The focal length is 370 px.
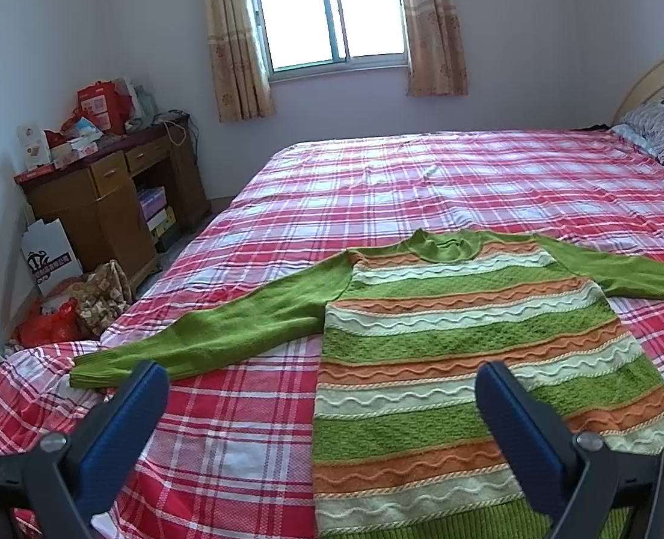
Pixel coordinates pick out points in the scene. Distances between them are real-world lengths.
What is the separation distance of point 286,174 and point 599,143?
4.311 feet

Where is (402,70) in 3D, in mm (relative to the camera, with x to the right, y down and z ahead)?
(460, -1271, 2081)

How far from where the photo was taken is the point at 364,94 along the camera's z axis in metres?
2.190

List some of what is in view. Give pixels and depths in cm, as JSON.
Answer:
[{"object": "red plaid bed", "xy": [449, 184], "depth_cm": 91.4}, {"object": "wooden desk", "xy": [112, 197], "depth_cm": 156.5}]

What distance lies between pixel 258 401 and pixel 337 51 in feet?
7.744

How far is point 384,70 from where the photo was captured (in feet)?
6.873

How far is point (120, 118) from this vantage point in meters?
1.973

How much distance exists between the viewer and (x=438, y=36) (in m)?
1.840

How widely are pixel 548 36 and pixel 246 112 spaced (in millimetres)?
2131

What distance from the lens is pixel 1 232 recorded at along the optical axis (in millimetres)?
1306

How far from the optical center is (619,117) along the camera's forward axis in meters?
1.517

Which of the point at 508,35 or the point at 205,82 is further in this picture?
the point at 205,82

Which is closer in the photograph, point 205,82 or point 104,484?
point 104,484

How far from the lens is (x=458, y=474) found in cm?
28.5

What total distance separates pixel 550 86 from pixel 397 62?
42.33 inches

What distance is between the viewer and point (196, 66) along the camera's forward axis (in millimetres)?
2146

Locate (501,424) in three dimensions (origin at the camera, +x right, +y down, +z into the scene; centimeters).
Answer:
(4.9, 4.5, 9.1)

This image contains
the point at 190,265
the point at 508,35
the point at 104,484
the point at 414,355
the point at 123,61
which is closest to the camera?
the point at 104,484
